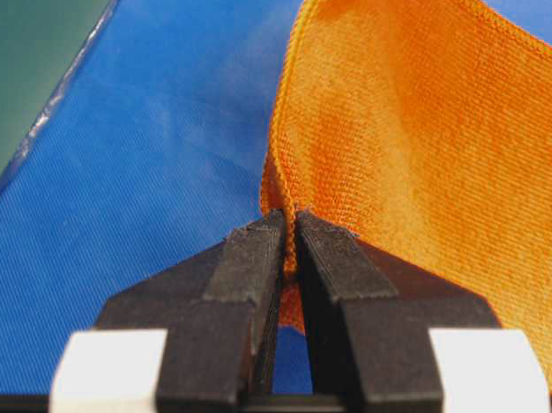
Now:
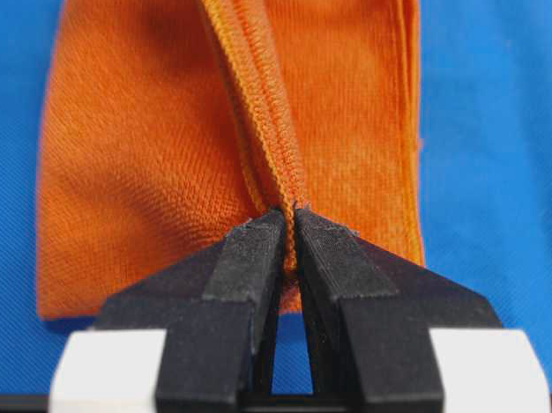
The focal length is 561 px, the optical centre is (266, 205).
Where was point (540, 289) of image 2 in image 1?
out of view
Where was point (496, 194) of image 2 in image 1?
out of view
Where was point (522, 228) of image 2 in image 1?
out of view
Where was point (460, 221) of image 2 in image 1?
out of view
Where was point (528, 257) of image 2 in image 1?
out of view
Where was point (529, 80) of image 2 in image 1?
out of view
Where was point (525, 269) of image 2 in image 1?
out of view
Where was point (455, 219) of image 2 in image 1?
out of view
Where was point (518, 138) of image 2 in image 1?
out of view
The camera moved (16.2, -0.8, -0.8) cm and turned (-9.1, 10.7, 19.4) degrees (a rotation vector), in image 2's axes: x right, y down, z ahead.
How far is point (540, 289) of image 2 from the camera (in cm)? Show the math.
In image 1: out of view, so can't triangulate
Estimated depth ≈ 21.1 cm
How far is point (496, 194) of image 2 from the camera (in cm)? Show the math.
In image 1: out of view, so can't triangulate
Estimated depth ≈ 22.2 cm
